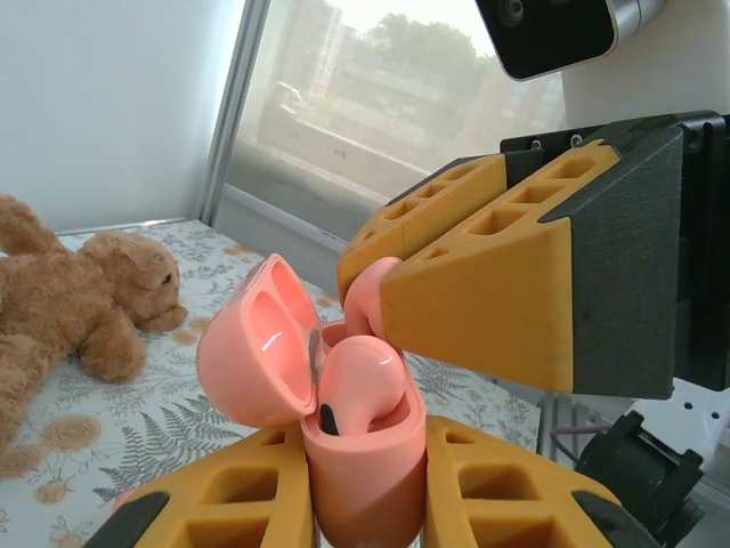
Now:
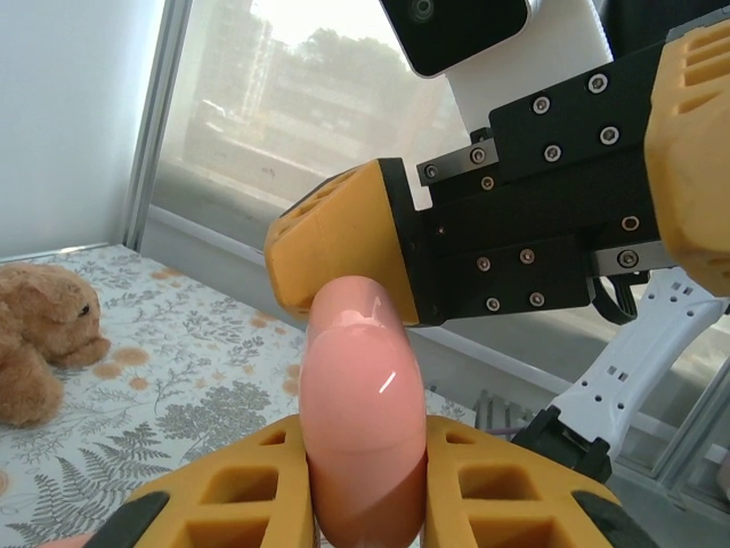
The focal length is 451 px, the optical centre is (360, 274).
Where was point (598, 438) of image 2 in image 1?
[689, 451]
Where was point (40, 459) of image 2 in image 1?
[126, 413]
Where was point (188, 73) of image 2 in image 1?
[266, 55]
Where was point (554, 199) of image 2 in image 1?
moved
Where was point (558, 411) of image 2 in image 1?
[640, 418]
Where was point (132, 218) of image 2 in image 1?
[208, 196]
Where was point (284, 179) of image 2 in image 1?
[354, 162]
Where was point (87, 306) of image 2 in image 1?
[169, 275]
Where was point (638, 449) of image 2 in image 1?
[721, 466]
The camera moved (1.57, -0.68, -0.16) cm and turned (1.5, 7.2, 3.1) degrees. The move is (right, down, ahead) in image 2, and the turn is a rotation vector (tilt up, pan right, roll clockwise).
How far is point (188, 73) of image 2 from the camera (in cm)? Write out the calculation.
In image 1: (266, 55)
Lens distortion: small
Without the rotation = (266, 55) rotated by (-1.5, -7.2, -3.1) degrees = (195, 69)
Parallax in x = 195 - 188 = 7 px, too small to triangulate
Depth by eye ≈ 85.6 cm
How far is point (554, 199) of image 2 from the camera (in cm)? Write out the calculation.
In image 1: it moved, so can't triangulate
Depth by eye ≈ 14.0 cm
